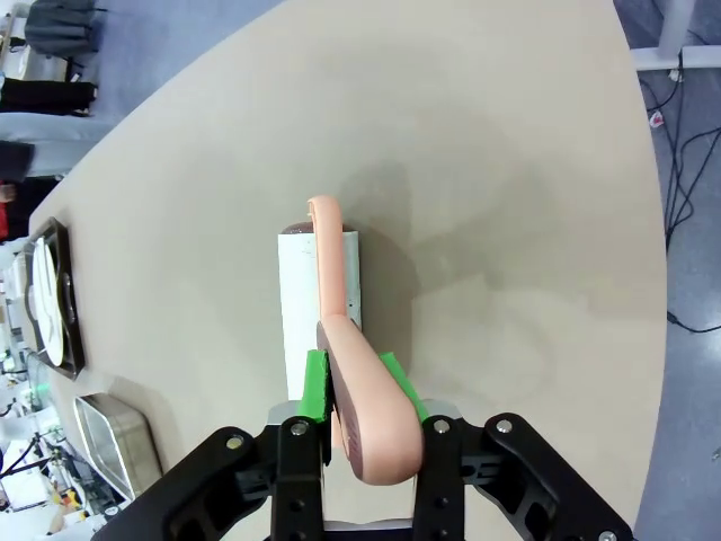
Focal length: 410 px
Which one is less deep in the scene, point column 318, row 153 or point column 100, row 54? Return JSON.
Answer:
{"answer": "point column 318, row 153"}
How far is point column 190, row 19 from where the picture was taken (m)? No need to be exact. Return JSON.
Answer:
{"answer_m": 1.8}
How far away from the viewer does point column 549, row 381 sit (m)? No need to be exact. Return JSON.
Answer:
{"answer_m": 0.2}
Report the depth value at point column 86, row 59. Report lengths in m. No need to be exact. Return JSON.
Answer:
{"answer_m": 2.9}
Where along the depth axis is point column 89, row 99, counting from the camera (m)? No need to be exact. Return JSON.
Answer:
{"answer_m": 2.6}
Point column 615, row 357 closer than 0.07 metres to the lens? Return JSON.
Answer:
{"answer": false}
